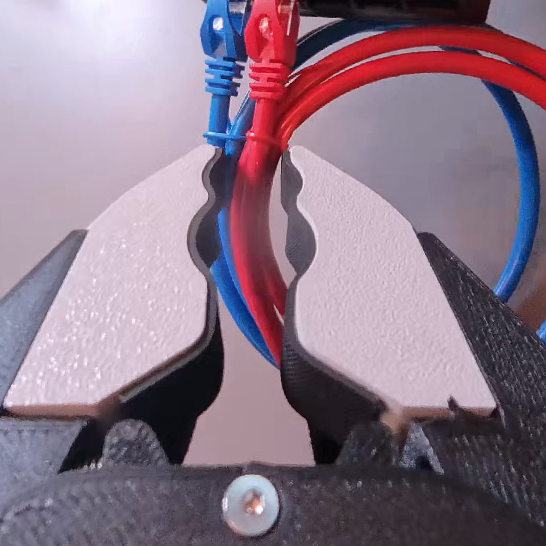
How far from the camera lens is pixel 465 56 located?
12.0 centimetres

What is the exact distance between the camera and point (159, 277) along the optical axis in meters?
0.084

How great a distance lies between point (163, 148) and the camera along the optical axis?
219 millimetres

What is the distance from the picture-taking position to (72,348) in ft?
0.239

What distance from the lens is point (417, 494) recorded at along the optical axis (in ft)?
0.188

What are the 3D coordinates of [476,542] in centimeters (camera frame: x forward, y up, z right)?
(5.4, -2.6, 2.0)

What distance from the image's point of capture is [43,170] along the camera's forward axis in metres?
0.234

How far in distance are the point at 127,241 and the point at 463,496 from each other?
6.7 cm

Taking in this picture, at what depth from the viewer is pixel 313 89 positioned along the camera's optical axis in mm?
126

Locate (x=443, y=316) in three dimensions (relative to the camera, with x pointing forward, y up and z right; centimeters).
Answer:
(8.1, -0.5, 2.7)

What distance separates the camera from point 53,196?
0.232 meters

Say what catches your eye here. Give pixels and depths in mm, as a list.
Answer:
- red plug [270, 38]: 118 mm
- blue plug [221, 38]: 124 mm
